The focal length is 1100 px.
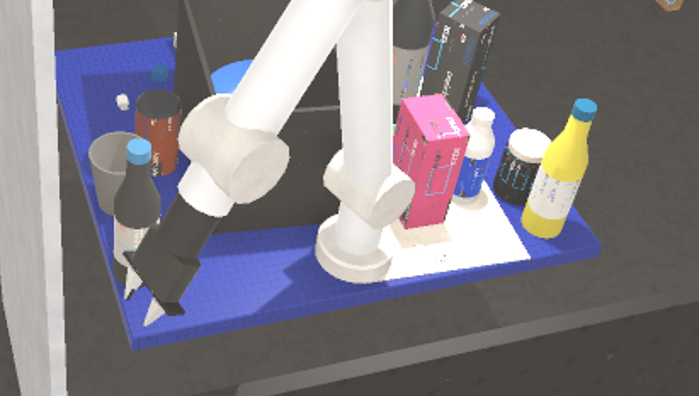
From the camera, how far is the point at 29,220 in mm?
1339

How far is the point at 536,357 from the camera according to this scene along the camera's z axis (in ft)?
4.03

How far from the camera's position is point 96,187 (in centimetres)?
153.5

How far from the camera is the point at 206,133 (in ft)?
3.77

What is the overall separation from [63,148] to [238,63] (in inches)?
40.11

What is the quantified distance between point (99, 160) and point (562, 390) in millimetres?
698

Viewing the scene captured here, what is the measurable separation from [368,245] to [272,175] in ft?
1.19

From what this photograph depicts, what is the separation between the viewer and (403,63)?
1.71 m

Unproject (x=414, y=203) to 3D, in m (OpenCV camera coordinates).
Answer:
(0.091, 0.007, 1.589)

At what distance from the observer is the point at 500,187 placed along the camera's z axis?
1691 mm

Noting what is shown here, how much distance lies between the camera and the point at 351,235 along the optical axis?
59.20 inches

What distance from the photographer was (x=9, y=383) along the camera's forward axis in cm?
207.4

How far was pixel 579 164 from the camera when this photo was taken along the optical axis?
156.3cm

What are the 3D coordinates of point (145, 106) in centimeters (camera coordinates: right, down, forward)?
(-29.1, -13.1, 155.2)

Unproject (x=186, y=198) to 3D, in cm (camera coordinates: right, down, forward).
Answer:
(-17.6, 0.0, 117.9)

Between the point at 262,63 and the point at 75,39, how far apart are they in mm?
1840

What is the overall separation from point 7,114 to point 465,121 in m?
0.75
